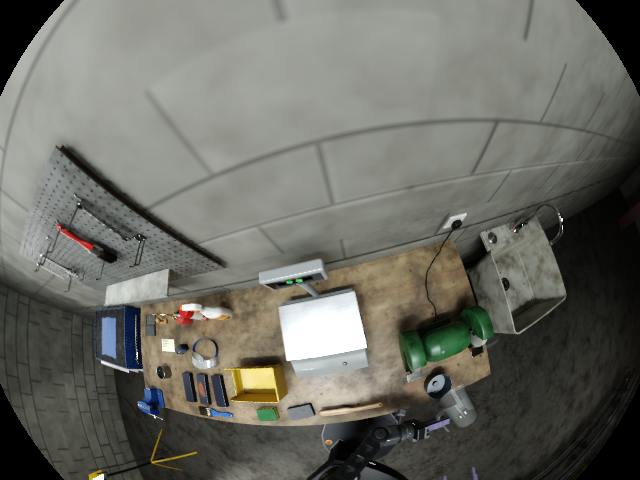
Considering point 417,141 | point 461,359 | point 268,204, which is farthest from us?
point 461,359

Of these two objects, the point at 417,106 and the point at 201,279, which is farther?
the point at 201,279

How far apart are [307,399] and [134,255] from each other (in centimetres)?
85.9

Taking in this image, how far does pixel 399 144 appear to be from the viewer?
13.85 inches

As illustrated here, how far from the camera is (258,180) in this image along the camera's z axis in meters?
0.38

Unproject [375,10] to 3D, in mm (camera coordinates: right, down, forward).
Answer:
(65, -270, 135)

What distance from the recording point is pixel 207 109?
225 mm

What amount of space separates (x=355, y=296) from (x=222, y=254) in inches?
19.88

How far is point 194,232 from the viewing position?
0.48m

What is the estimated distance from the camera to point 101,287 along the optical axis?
0.64 metres

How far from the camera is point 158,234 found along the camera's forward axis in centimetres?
41.3

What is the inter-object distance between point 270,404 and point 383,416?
0.92 metres

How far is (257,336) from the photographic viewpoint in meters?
0.88

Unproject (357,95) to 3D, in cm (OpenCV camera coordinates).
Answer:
(5.4, -20.9, 25.4)

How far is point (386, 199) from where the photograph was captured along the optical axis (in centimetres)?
51.6

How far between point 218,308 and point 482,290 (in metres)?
1.45

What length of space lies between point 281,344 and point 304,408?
31.1 centimetres

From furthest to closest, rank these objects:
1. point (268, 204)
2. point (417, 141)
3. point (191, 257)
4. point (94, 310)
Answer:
1. point (94, 310)
2. point (191, 257)
3. point (268, 204)
4. point (417, 141)

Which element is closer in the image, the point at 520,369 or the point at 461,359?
the point at 461,359

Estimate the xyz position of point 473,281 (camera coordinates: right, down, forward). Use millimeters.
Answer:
(986, 266, 1091)

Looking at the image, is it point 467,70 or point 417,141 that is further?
point 417,141

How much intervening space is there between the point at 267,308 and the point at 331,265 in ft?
1.19

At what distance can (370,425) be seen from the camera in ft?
3.53
